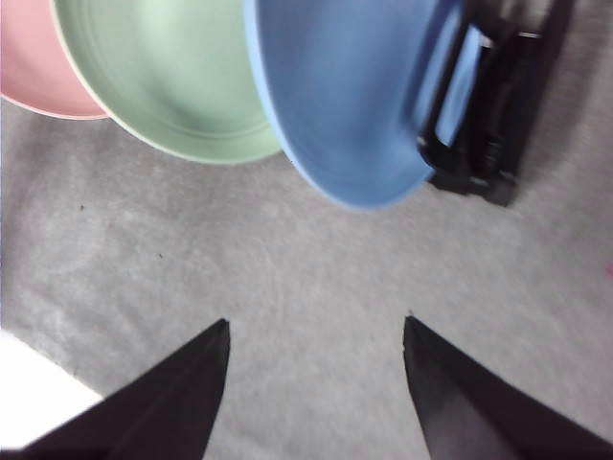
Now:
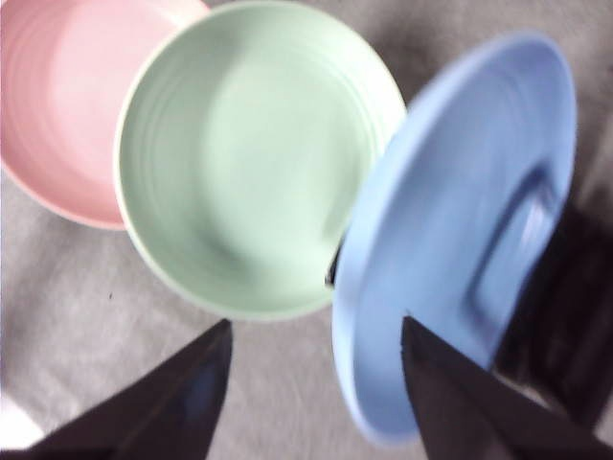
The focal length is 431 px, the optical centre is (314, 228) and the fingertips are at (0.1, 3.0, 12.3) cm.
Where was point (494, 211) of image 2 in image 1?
[420, 26]
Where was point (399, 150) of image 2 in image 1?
out of view
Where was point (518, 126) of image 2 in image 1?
out of view
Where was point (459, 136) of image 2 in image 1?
out of view
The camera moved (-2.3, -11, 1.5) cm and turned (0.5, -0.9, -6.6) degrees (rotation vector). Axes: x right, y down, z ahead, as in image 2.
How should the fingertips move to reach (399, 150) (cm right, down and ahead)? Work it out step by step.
Match in image 1: out of view, so can't triangulate
Depth ≈ 13.8 cm
Right of the camera = (x - centre x) · depth / focal length = (399 - 314) · 13.8 / 431 = 2.7 cm
Down from the camera = (y - centre y) · depth / focal length = (150 - 228) · 13.8 / 431 = -2.5 cm
From the fingertips = (right, down, depth) - fingertips = (2.7, -2.5, 13.8) - (0.1, 3.0, 12.3) = (2.6, -5.5, 1.5) cm
If I closed now, would that point be between the fingertips? no
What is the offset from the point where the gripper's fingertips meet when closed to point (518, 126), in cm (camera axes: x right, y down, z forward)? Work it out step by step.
Match in image 1: out of view, so can't triangulate
Depth ≈ 21.8 cm
Right of the camera = (x - centre x) · depth / focal length = (518 - 314) · 21.8 / 431 = 10.3 cm
Down from the camera = (y - centre y) · depth / focal length = (126 - 228) · 21.8 / 431 = -5.2 cm
From the fingertips = (right, down, depth) - fingertips = (10.3, -5.2, 21.8) - (0.1, 3.0, 12.3) = (10.2, -8.2, 9.5) cm
If I closed now, would that point be between the fingertips? no
